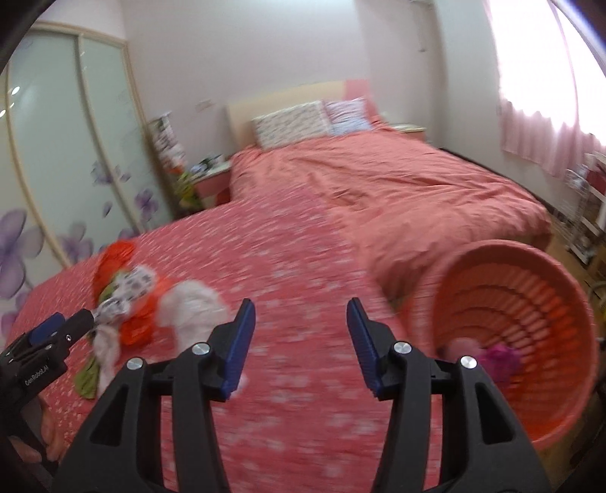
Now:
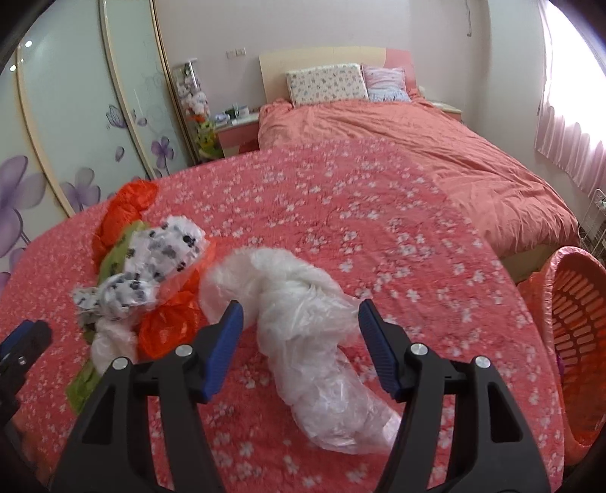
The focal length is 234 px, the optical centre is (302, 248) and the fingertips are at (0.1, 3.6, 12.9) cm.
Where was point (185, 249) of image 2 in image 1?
[144, 284]
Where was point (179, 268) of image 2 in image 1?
[142, 294]
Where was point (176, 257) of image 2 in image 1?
[140, 288]
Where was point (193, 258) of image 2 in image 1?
[149, 288]
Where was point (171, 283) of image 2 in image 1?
[139, 302]
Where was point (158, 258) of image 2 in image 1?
[131, 288]
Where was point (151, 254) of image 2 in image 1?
[128, 287]
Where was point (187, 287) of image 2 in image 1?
[148, 305]
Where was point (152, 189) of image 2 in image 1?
[132, 246]
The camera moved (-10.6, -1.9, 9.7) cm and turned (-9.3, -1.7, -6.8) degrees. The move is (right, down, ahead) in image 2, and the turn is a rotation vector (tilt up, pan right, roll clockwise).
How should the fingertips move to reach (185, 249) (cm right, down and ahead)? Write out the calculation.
Same point in image 1: (144, 284)
Lens distortion: too large to triangulate
Estimated depth ≈ 14.8 cm
Right of the camera ≈ -8.2 cm
Down from the camera ≈ 0.1 cm
Offset = (right, down, depth) − fingertips = (-8.2, 0.1, 14.8) − (0.1, 3.6, 12.9) = (-8.3, -3.5, 1.9) cm
Would the fingertips close on that exact spot? no
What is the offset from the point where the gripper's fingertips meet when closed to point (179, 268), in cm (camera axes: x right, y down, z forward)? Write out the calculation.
Same point in image 1: (142, 294)
Lens distortion: too large to triangulate
Estimated depth ≈ 14.5 cm
Right of the camera ≈ -8.5 cm
Down from the camera ≈ 1.4 cm
Offset = (right, down, depth) − fingertips = (-8.5, 1.4, 14.5) − (0.1, 3.6, 12.9) = (-8.6, -2.2, 1.6) cm
Would the fingertips close on that exact spot? no
